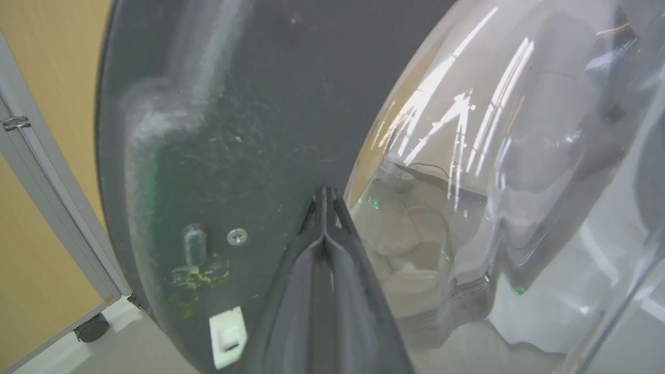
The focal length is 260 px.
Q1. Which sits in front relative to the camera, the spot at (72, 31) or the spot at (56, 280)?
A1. The spot at (72, 31)

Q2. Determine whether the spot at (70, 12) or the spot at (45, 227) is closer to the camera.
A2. The spot at (70, 12)

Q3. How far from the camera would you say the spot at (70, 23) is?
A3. 22.6 cm

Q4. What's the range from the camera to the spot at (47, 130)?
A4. 23.9 cm

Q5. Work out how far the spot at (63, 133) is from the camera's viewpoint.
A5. 24.9 cm

